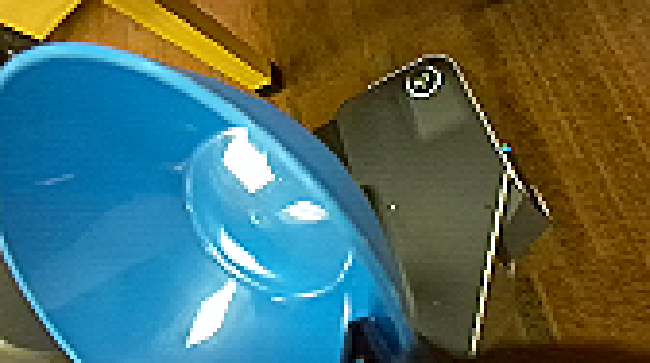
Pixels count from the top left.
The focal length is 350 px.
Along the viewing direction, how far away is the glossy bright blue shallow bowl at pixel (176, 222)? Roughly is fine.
19 centimetres
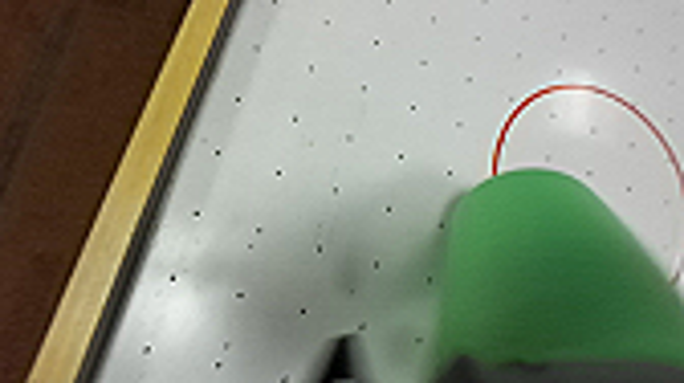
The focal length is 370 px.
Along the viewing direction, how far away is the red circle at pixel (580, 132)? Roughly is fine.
21 centimetres
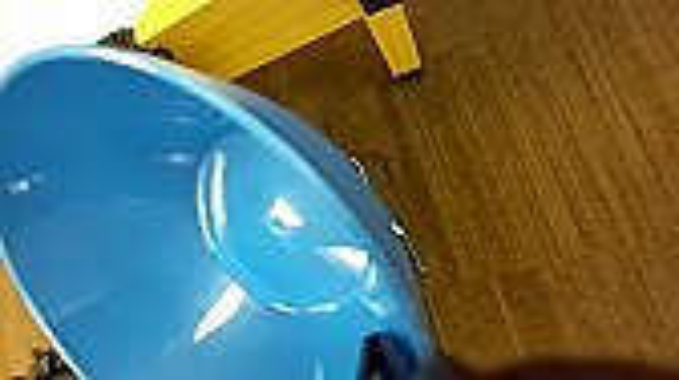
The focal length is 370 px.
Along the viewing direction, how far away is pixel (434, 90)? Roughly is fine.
102 centimetres
